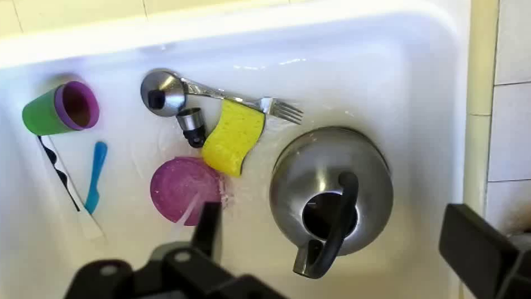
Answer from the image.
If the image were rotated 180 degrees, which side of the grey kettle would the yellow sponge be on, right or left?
right
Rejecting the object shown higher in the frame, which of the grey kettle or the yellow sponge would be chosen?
the grey kettle
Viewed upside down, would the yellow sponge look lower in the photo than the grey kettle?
yes
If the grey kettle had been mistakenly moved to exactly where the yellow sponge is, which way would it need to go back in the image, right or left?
right
